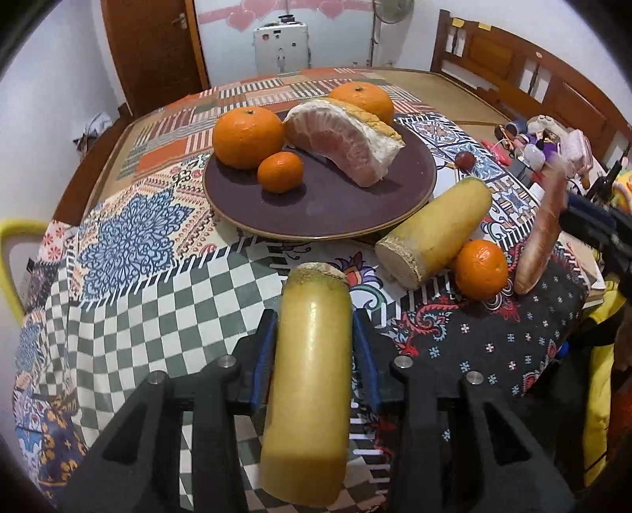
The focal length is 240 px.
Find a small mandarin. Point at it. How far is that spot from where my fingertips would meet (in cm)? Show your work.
Where the fingertips would meet: pixel (316, 317), depth ≈ 13.1 cm
Small mandarin: pixel (281, 171), depth ≈ 15.9 cm
Forward = object depth - fingertip depth = 15.9 - 13.1 = 2.8 cm
Right of the fingertips ≈ -2.4 cm
Down from the fingertips ≈ -9.2 cm
Distance = √(forward² + right² + down²) = √(2.8² + (-2.4)² + (-9.2)²) = 9.9 cm
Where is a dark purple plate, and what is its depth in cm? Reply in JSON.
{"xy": [335, 205], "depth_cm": 17.0}
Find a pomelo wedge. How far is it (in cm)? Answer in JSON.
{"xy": [343, 141], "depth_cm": 16.7}
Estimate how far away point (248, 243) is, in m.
0.166
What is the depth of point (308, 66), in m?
1.328
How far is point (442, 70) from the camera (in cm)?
110.5
